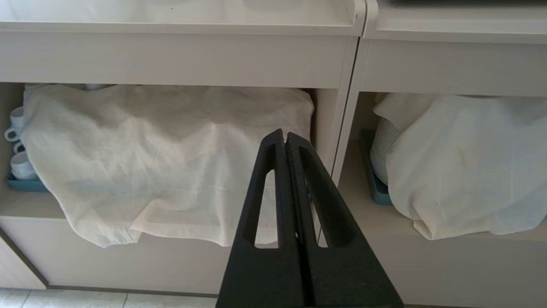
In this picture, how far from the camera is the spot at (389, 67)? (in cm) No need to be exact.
About 53 cm
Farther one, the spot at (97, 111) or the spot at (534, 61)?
The spot at (97, 111)
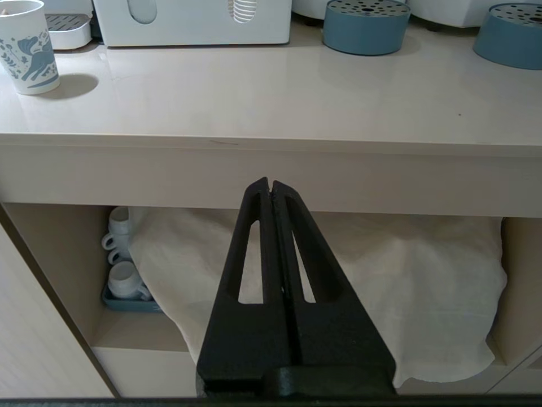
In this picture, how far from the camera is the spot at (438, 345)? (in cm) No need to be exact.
About 72 cm
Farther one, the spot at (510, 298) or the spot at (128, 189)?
The spot at (510, 298)
